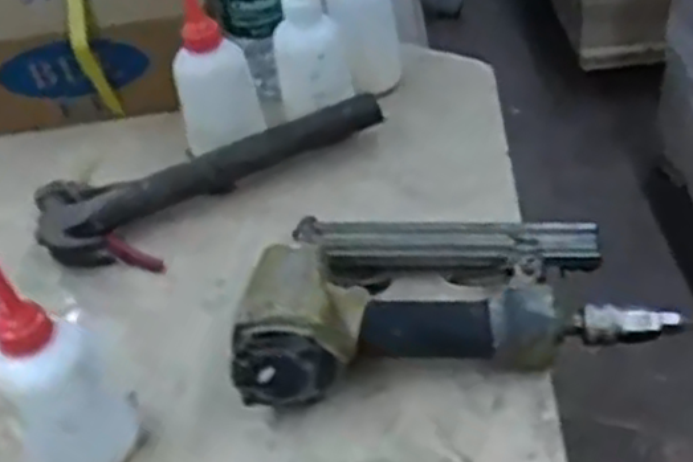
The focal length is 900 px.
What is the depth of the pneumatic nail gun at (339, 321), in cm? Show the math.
Opposite edges: (235, 311), (569, 316)
Real size: about 21.3 cm
Size in the image = sqrt((569 - 235)^2 + (316 - 311)^2) = 334 px
Distance from the camera = focal length * real size / size in the image = 900 * 21.3 / 334 = 57.4 cm
